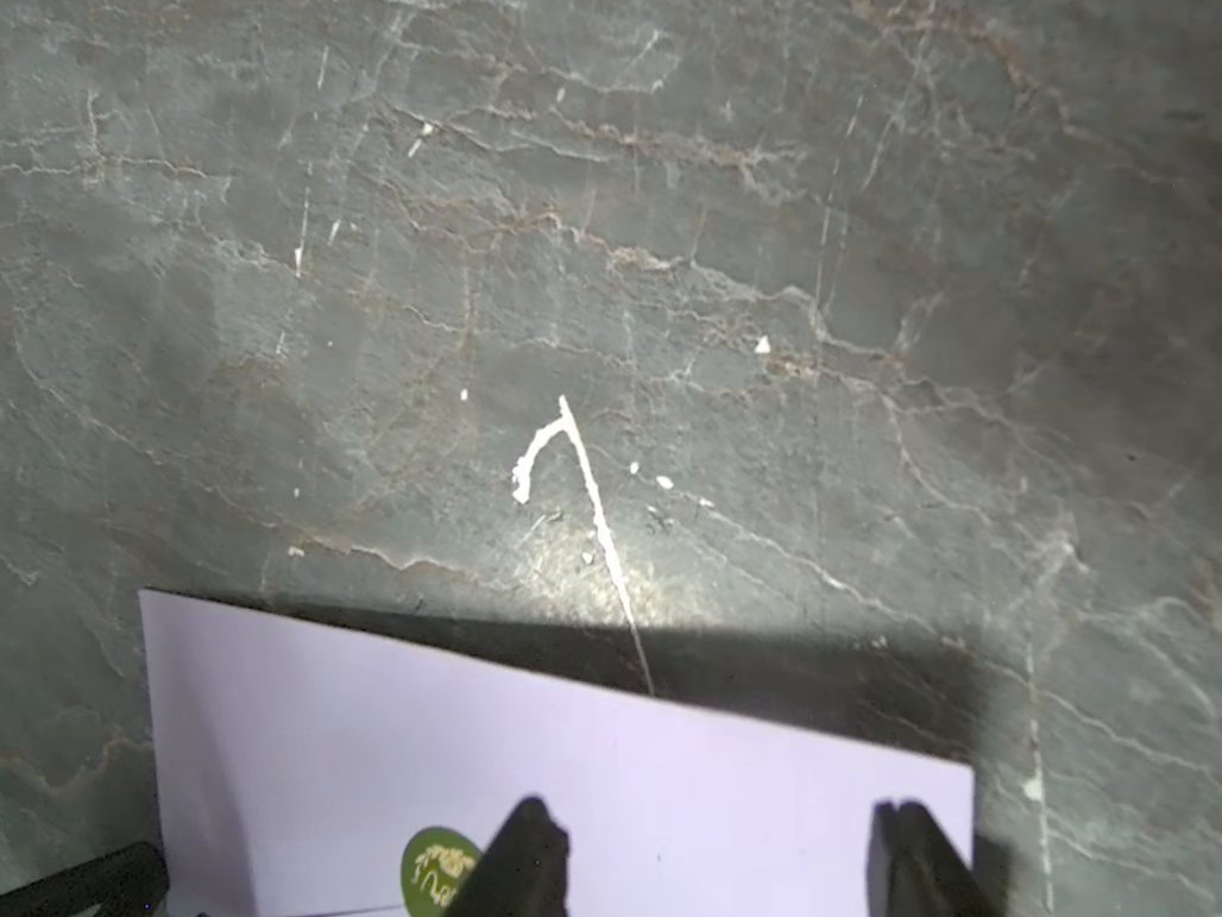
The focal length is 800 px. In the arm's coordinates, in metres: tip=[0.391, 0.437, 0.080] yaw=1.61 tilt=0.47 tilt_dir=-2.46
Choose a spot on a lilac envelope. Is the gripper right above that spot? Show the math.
Lilac envelope: at (331, 741)
Going straight down, the gripper lands at: (830, 629)
Gap right in the picture: about -0.125 m
Gap up in the picture: about -0.043 m
Picture right, in the arm's axes = (cos(yaw), sin(yaw)) = (cos(1.61), sin(1.61)) = (-0.039, 0.999)
Picture up, in the arm's axes = (-sin(yaw), cos(yaw)) = (-0.999, -0.039)
Move = gap right * picture right + gap up * picture up = -0.125 * (-0.039, 0.999) + (-0.043) * (-0.999, -0.039) = (0.048, -0.123) m
Target = tip + move = (0.391, 0.437) + (0.048, -0.123) = (0.439, 0.314) m
Distance to move = sqrt(0.048^2 + (-0.123)^2) = 0.132 m
Lined up (within 0.02 m)? 0.132 >= 0.02, so no
